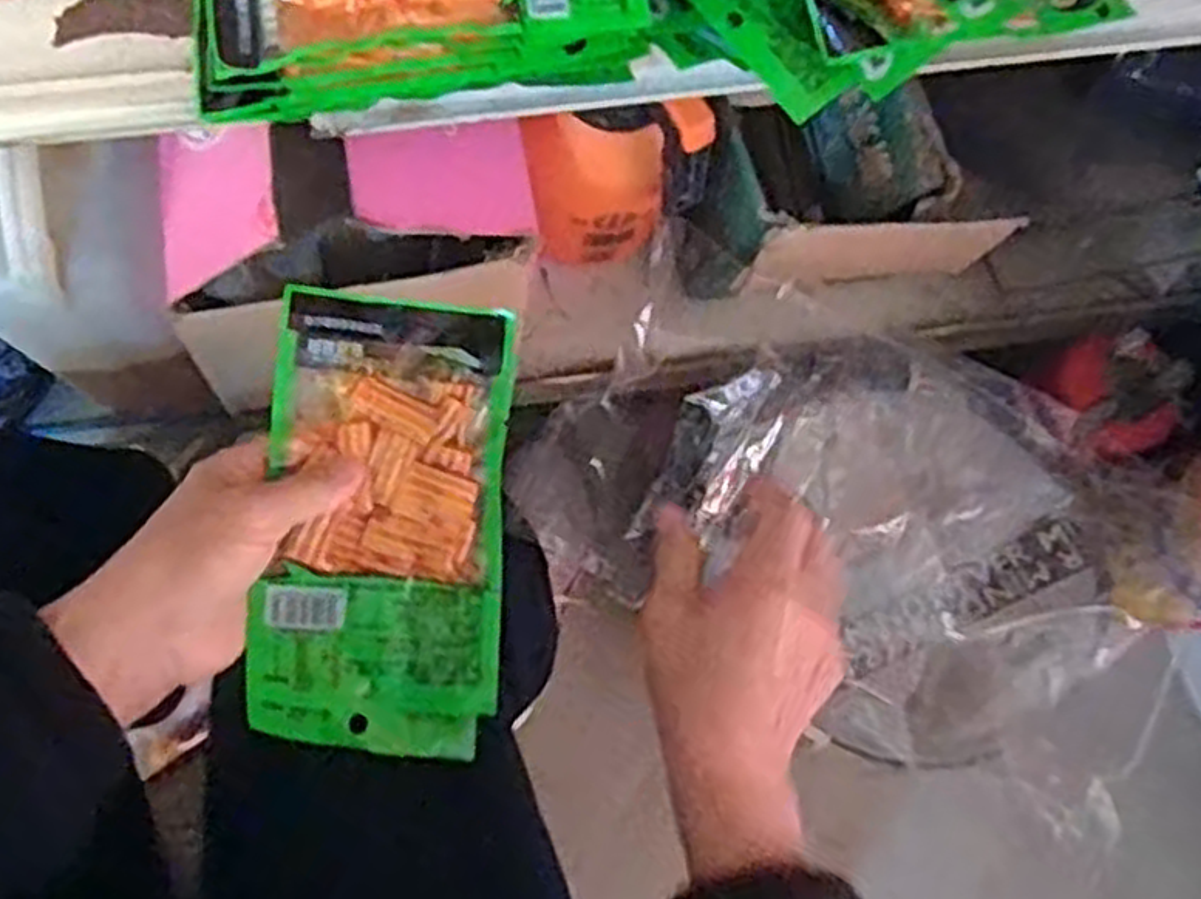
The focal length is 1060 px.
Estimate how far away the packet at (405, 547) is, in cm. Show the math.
Edges: (417, 302), (369, 754)
Physical size ≈ 19.0 cm
Apparent size = √((417 - 369)² + (754 - 302)²) = 455 px
Depth = focal length × physical size / apparent size = 1060 × 19.0 / 455 = 44.3 cm
